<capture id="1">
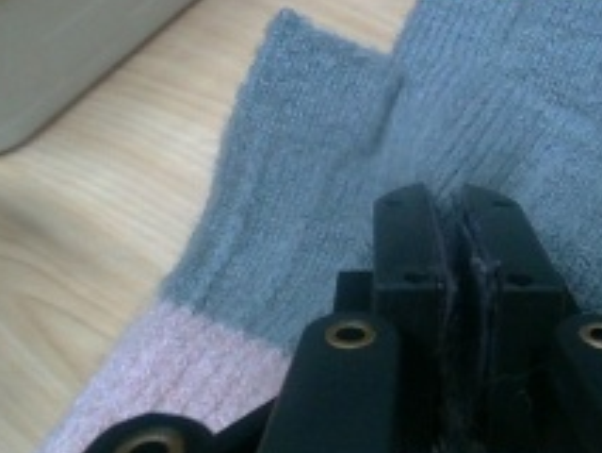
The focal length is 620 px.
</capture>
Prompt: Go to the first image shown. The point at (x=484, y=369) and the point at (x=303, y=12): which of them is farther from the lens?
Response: The point at (x=303, y=12)

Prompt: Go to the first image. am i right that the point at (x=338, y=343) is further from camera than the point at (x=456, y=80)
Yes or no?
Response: No

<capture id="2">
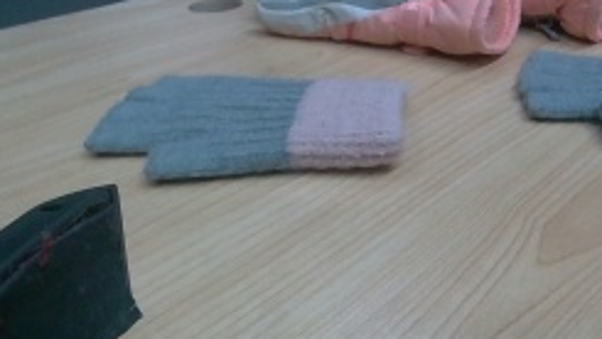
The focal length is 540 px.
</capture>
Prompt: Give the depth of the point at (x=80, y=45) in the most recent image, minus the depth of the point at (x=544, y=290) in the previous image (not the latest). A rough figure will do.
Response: 359 millimetres

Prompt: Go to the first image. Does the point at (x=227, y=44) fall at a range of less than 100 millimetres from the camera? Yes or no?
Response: No

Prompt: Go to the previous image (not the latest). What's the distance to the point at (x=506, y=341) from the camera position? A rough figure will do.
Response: 73 millimetres

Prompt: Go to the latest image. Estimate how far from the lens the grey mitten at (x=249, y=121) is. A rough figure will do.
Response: 272 millimetres

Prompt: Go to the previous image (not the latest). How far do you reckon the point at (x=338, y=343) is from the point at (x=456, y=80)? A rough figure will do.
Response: 65 millimetres

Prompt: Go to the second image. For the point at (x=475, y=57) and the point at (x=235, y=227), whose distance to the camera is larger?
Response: The point at (x=475, y=57)

